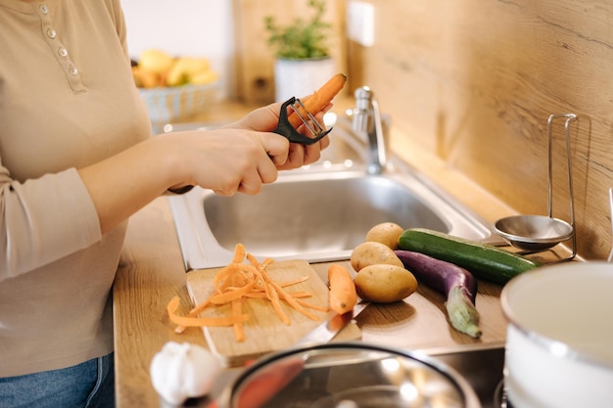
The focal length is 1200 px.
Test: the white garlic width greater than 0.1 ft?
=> yep
